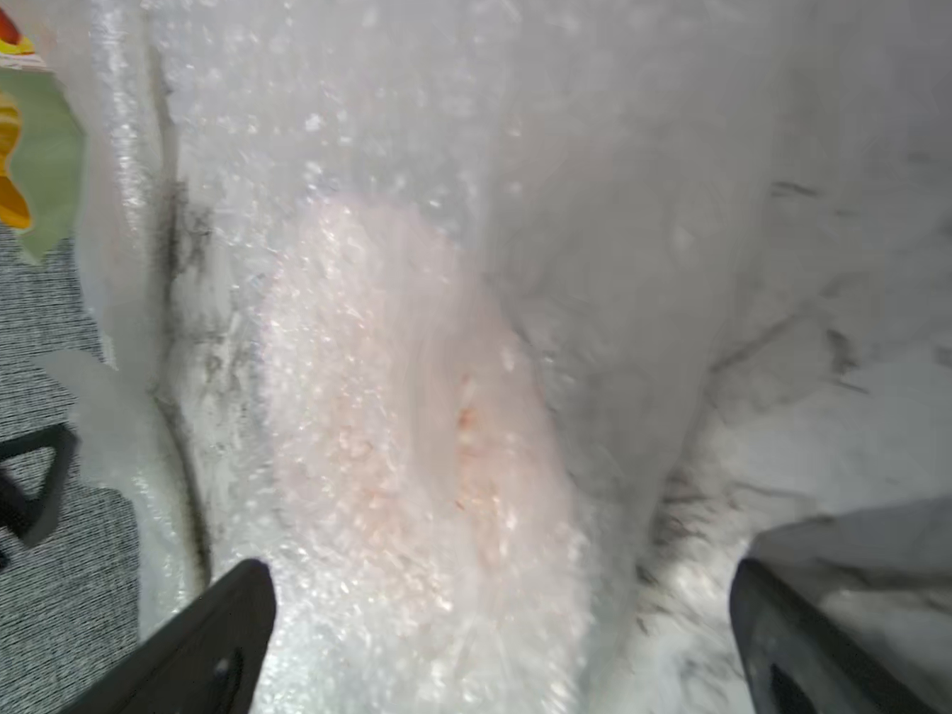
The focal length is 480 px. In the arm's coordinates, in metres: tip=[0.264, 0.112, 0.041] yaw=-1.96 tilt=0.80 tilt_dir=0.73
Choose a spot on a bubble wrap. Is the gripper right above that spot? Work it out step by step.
Bubble wrap: at (472, 105)
Where the gripper would land: (593, 528)
Gap right in the picture ≈ -0.038 m
Gap up in the picture ≈ 0.099 m
Picture right, in the arm's axes = (cos(yaw), sin(yaw)) = (cos(-1.96), sin(-1.96)) = (-0.379, -0.925)
Picture up, in the arm's axes = (-sin(yaw), cos(yaw)) = (0.925, -0.379)
Move = gap right × picture right + gap up × picture up = -0.038 × (-0.379, -0.925) + 0.099 × (0.925, -0.379) = (0.106, -0.002) m
New position = tip + move = (0.264, 0.112) + (0.106, -0.002) = (0.370, 0.110) m
Distance to move = √(0.106² + (-0.002)²) = 0.106 m
Lined up (within 0.02 m)? 0.106 ≥ 0.02, so no
